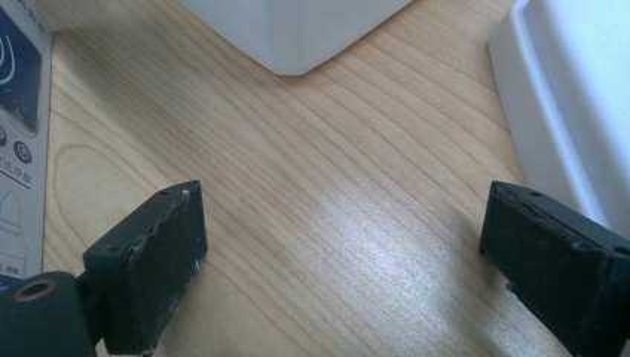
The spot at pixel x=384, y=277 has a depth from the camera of 3.8 in.
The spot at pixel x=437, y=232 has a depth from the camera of 4.0 in.
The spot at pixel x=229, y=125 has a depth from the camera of 4.8 in.
